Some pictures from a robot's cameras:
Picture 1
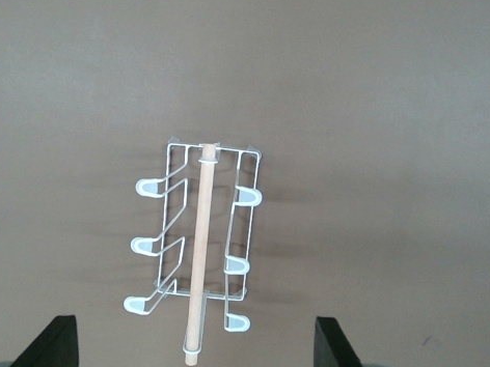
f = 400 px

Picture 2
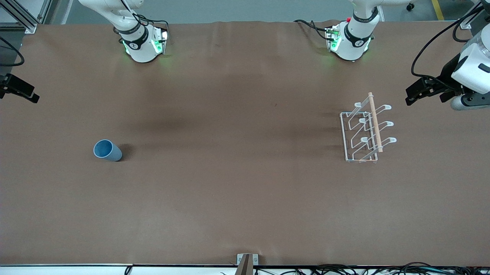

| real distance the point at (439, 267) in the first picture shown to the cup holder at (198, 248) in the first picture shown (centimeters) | 40.4 |
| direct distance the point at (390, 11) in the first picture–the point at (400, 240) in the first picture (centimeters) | 32.8 |
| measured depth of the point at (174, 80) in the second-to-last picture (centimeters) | 57.1 |
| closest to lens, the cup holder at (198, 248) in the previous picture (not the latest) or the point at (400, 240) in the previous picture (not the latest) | cup holder at (198, 248) in the previous picture (not the latest) |
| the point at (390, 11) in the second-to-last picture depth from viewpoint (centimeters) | 56.8 |
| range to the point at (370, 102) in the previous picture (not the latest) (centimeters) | 58.6 |
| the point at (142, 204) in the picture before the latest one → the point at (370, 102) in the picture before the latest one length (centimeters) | 36.4 |
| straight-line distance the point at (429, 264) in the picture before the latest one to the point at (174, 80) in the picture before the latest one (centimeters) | 47.0 |
